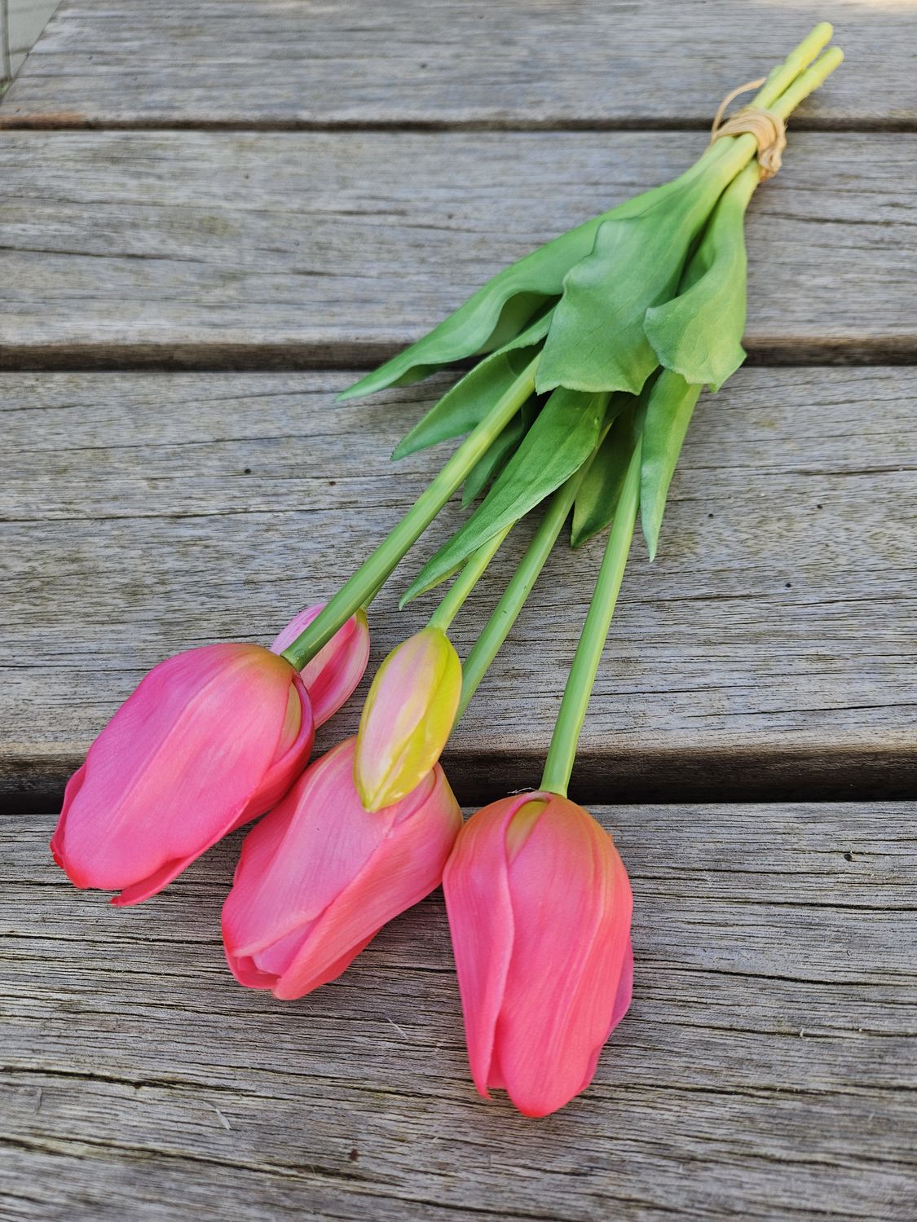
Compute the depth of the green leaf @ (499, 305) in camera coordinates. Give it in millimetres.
466 mm or so.
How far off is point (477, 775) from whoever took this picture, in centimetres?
40.5 cm from the camera.
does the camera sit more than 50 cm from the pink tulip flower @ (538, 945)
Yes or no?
no
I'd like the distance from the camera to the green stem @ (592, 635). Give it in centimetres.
The camera is 35.8 cm from the green stem @ (592, 635).
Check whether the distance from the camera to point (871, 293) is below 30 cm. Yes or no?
no
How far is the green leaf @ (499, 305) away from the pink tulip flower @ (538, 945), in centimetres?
It's about 25.3 cm.
